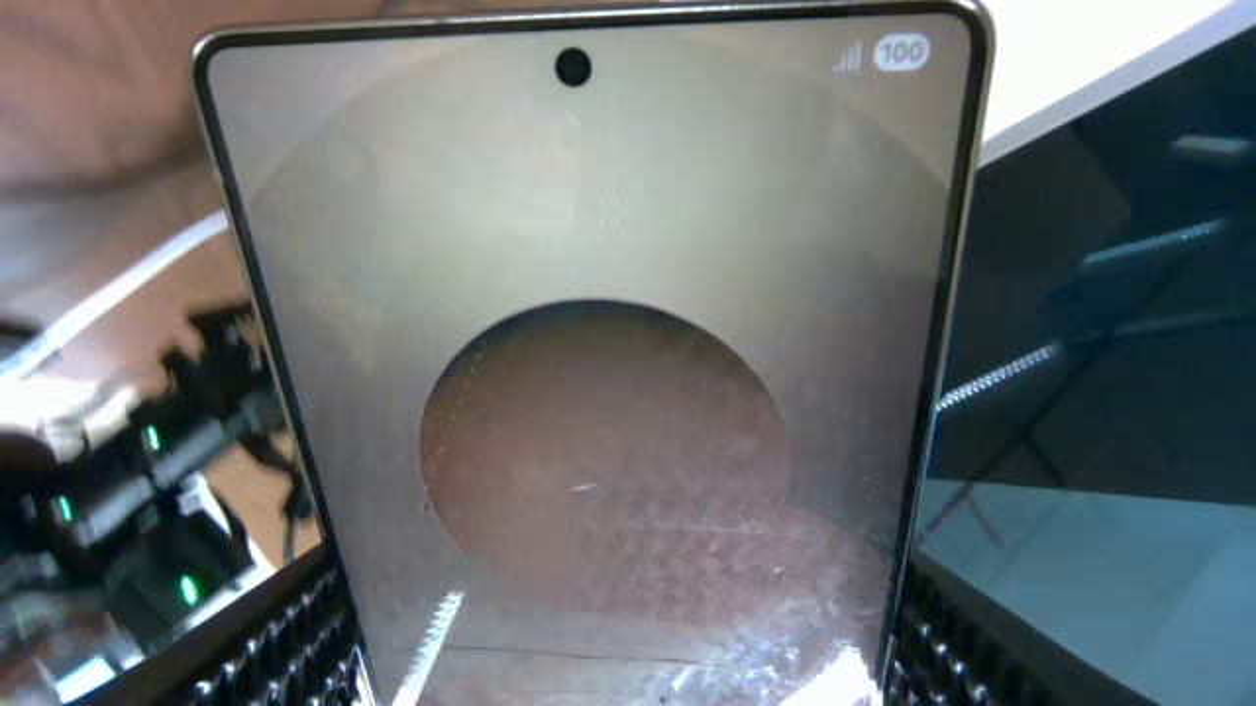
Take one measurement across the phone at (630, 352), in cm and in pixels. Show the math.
Actual size ≈ 8.2 cm
Edge pixels: (269, 352), (941, 352)
Size in pixels = 941 - 269 = 672 px
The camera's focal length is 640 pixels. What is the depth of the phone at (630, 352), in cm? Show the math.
Depth = focal length × actual size / size in pixels = 640 × 8.2 / 672 = 7.8 cm
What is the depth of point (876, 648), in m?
0.093
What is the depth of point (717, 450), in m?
0.083
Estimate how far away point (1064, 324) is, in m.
1.658
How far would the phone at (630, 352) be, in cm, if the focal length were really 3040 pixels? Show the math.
Depth = focal length × actual size / size in pixels = 3040 × 8.2 / 672 = 37.1 cm
